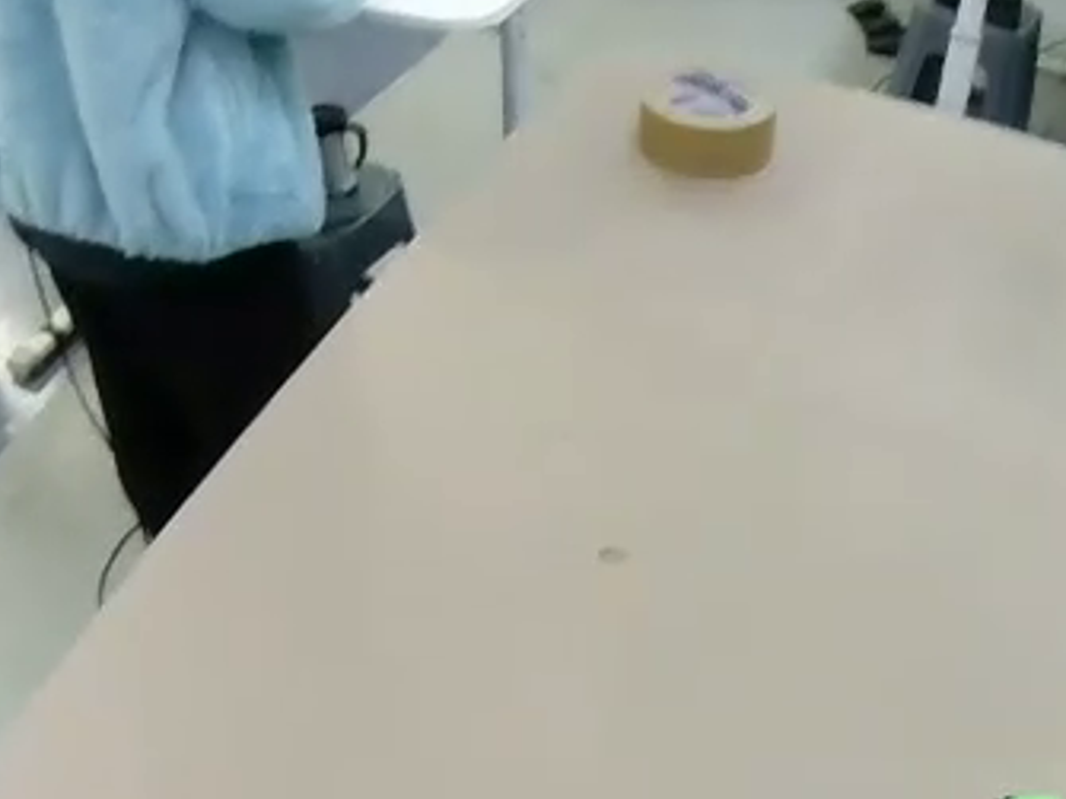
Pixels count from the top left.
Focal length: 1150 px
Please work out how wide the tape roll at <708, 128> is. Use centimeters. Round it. approx. 10cm
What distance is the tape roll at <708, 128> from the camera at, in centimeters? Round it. approx. 83cm
